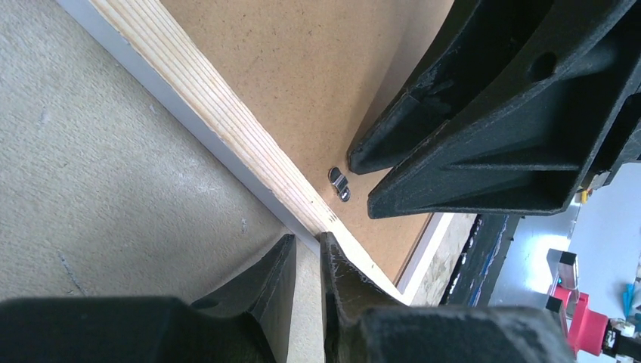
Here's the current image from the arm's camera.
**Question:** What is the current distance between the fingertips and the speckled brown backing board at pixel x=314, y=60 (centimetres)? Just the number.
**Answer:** 7.9

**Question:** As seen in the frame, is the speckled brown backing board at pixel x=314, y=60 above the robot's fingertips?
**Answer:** yes

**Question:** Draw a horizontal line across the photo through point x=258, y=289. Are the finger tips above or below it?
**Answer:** above

